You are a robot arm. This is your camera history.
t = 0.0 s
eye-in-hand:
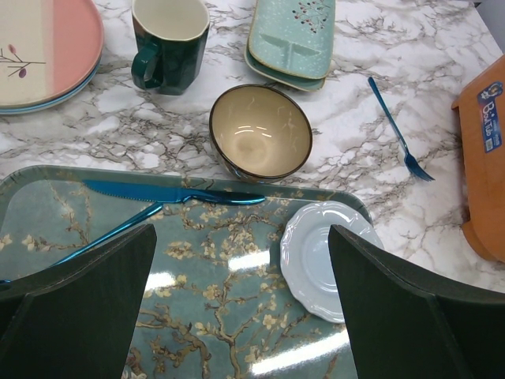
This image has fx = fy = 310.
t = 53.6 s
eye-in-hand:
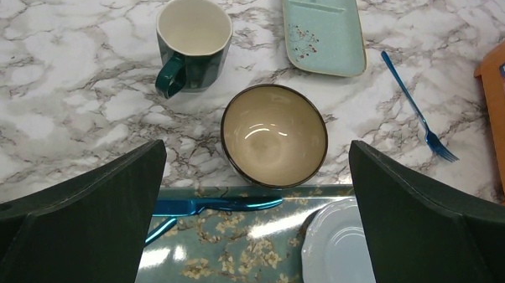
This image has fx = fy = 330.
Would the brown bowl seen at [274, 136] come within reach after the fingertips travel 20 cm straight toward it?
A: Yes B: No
B: No

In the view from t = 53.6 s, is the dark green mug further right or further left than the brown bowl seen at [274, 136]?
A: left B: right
A: left

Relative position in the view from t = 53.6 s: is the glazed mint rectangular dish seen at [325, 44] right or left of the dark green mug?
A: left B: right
B: right

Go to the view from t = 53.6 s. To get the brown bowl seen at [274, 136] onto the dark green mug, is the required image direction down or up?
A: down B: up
B: up

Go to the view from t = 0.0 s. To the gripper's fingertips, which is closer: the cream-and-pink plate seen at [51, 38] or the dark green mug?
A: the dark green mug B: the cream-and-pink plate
A: the dark green mug

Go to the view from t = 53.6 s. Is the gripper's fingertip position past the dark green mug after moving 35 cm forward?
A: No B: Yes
B: Yes

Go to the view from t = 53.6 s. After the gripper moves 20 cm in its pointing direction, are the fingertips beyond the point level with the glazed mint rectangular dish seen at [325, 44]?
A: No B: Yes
A: No

